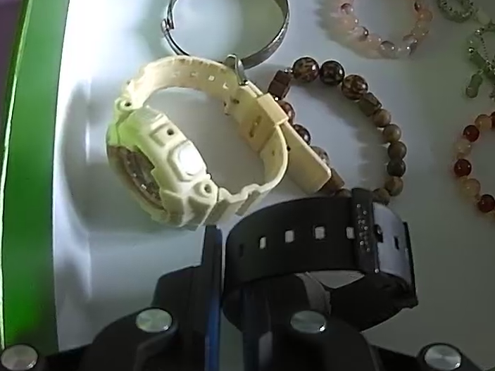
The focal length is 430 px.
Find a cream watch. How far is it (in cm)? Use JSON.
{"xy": [163, 167], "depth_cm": 12.7}
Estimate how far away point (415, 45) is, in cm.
19.9
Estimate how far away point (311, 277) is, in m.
0.091
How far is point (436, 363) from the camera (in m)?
0.063
